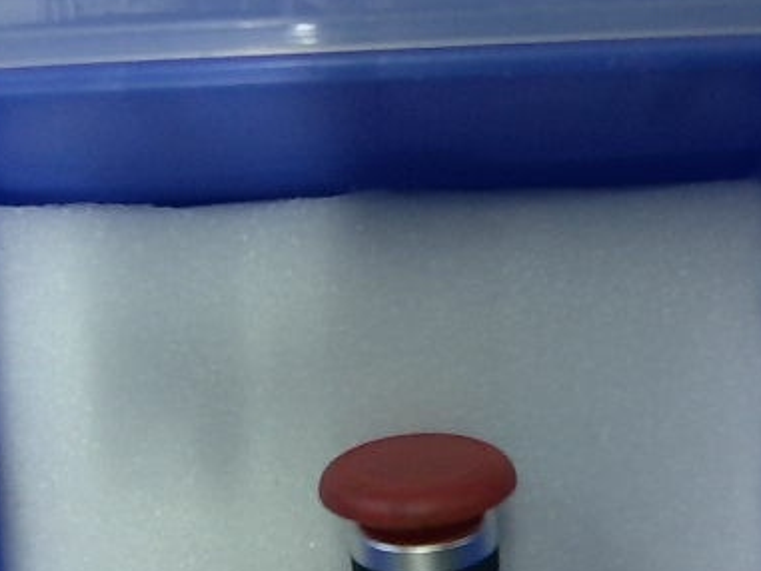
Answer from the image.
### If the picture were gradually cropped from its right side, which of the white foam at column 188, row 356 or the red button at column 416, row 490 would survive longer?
the white foam

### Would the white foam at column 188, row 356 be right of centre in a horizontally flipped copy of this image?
yes

